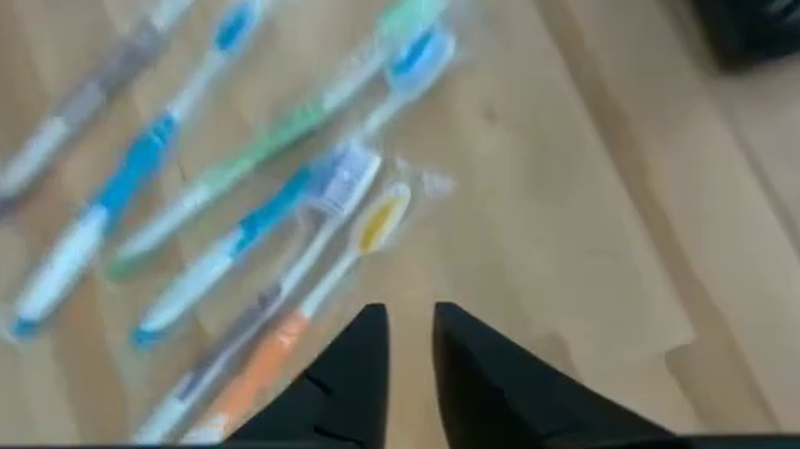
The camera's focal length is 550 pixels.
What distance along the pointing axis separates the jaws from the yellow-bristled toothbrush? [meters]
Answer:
About 0.113m
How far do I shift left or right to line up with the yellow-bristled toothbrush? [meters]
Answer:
Left by 0.006m
